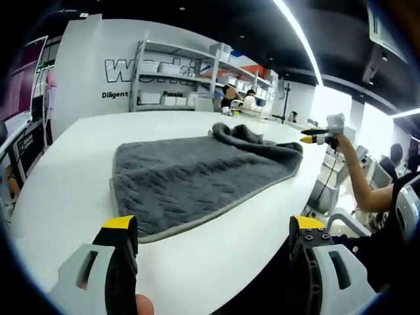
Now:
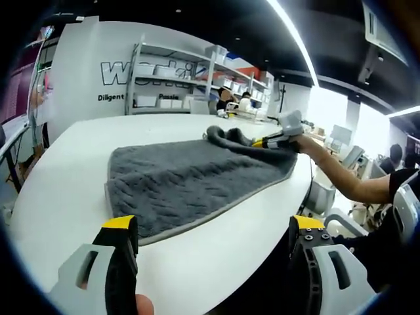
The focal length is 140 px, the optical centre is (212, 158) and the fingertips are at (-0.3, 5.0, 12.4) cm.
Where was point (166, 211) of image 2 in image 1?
[173, 208]
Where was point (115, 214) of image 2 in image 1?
[121, 210]
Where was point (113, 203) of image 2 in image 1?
[118, 198]
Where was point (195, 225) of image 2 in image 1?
[202, 221]
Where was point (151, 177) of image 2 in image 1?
[158, 173]
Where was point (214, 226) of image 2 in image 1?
[220, 223]
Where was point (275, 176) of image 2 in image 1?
[281, 173]
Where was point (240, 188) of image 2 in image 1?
[247, 184]
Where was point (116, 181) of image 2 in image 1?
[122, 176]
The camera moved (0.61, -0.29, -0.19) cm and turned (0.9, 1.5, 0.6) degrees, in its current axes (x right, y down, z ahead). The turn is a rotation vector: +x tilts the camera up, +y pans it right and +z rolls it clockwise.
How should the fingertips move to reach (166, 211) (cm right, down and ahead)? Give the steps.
Same point in image 1: (173, 208)
Lens distortion: small
Corrected for the turn = (173, 208) rotated by (-0.9, -1.5, -0.6) degrees = (169, 211)
Parallax in x = 169 - 166 = 3 px, too small to triangulate
Depth by eye ≈ 17.4 cm
Right of the camera ≈ -6.3 cm
Down from the camera ≈ 7.4 cm
Offset = (right, down, depth) - fingertips = (-6.3, 7.4, 17.4) - (-0.3, 5.0, 12.4) = (-6.0, 2.4, 5.0) cm
Is that point where the fingertips would close? no
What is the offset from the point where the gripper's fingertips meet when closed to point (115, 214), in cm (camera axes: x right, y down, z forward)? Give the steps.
Same point in image 1: (121, 210)
Lens distortion: too large to triangulate
Depth by eye ≈ 14.0 cm
Right of the camera ≈ -12.8 cm
Down from the camera ≈ 7.4 cm
Offset = (right, down, depth) - fingertips = (-12.8, 7.4, 14.0) - (-0.3, 5.0, 12.4) = (-12.5, 2.4, 1.6) cm
Is that point where the fingertips would close? no
